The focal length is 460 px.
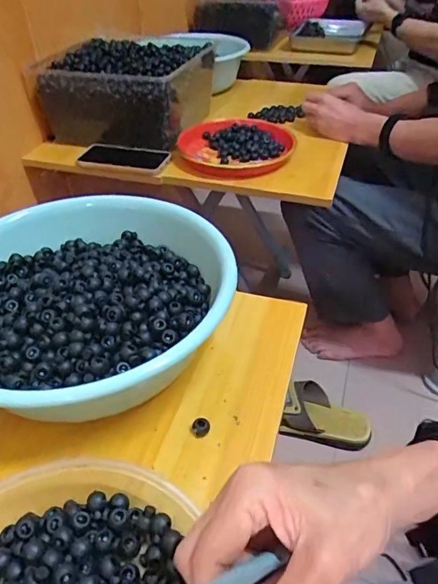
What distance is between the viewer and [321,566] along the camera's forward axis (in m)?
0.203

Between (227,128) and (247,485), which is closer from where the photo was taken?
(247,485)

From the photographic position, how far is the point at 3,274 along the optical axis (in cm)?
50.6

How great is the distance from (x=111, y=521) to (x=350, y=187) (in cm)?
72.1

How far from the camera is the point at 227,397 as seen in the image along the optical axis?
0.456 m

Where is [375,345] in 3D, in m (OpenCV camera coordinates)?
(0.366, 0.124, 1.074)

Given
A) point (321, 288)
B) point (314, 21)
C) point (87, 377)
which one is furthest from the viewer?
point (314, 21)

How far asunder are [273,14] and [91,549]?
131.9 cm

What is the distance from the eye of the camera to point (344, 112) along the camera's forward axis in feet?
2.813

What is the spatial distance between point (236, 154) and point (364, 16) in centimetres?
69.7

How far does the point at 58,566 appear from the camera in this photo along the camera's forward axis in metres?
0.310

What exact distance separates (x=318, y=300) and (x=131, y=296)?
692mm

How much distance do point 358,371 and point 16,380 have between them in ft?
2.796

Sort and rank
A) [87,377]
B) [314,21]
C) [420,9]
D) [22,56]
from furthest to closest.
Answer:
1. [314,21]
2. [420,9]
3. [22,56]
4. [87,377]

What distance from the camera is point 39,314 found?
437 millimetres

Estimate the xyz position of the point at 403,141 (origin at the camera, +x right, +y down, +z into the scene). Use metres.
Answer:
(0.297, -0.242, 0.738)

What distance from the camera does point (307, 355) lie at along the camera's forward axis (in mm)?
1119

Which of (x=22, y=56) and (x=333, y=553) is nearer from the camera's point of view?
(x=333, y=553)

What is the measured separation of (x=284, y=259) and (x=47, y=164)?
687 millimetres

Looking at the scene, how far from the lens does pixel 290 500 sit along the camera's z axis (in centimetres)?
22.0

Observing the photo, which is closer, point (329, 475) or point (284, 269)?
point (329, 475)

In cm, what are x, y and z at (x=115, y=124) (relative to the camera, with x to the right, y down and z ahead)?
(-19.0, -31.0, 84.2)

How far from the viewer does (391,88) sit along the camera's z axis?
4.421 ft
